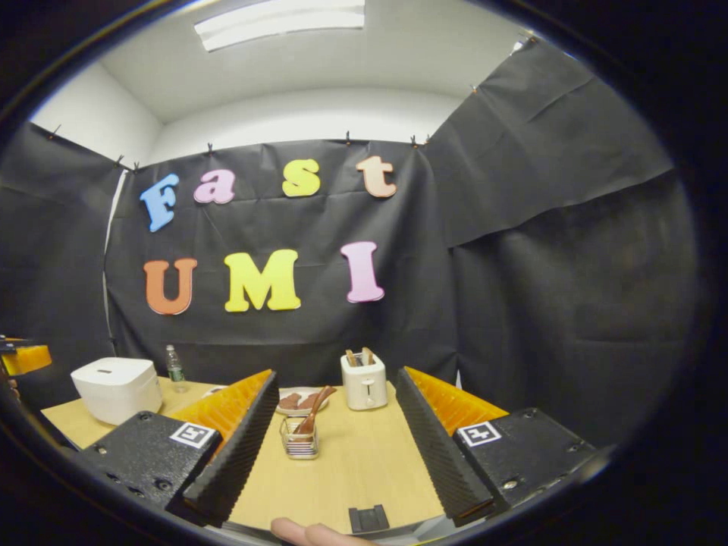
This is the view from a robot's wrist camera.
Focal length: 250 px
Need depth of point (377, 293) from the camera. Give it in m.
1.056 metres.
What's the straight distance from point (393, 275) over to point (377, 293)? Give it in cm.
12.3 centimetres.
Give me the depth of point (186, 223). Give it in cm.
96.1 centimetres.
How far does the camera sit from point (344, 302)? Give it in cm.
103.6 centimetres.
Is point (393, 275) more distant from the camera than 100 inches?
No.
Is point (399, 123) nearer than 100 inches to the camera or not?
Yes.
